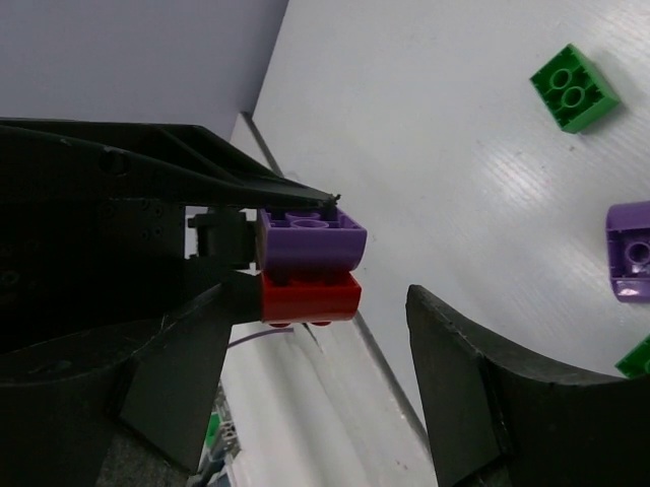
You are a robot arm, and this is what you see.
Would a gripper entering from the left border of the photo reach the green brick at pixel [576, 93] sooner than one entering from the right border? no
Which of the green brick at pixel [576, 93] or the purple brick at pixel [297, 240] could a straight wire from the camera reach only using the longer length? the green brick
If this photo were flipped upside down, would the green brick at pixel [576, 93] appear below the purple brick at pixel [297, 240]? yes
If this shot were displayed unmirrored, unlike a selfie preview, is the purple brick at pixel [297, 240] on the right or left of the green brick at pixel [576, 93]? left
